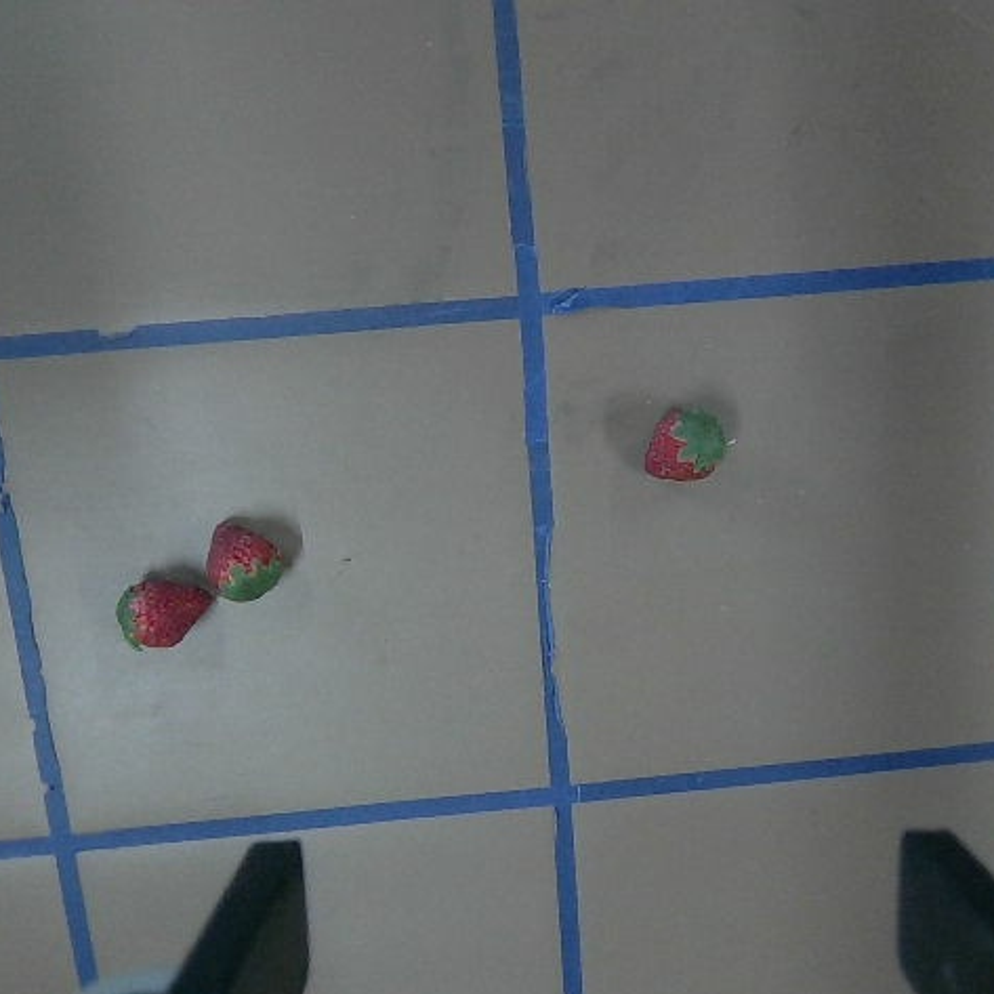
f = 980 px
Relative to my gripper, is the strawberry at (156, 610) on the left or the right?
Left
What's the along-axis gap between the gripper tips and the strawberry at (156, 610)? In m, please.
0.26 meters
